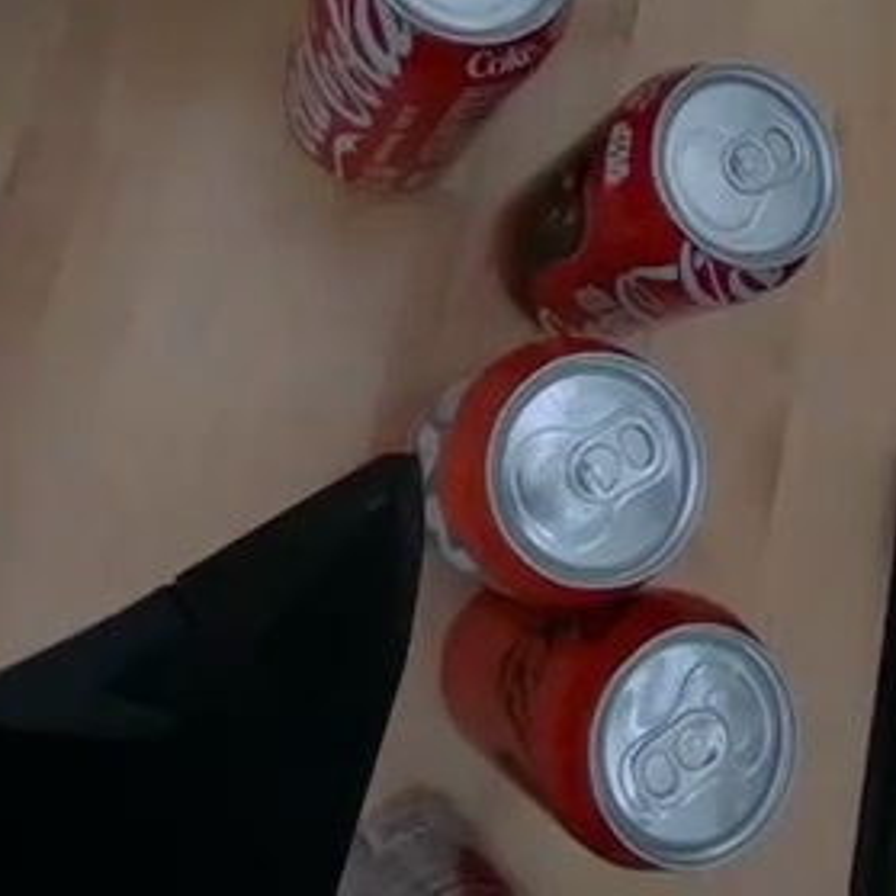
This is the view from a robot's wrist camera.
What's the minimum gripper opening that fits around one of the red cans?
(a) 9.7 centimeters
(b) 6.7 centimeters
b
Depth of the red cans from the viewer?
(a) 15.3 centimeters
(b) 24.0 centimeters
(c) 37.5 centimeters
b
